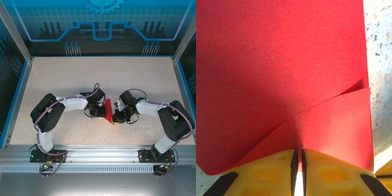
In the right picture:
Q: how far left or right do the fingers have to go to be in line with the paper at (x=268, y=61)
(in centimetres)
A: left 1.3
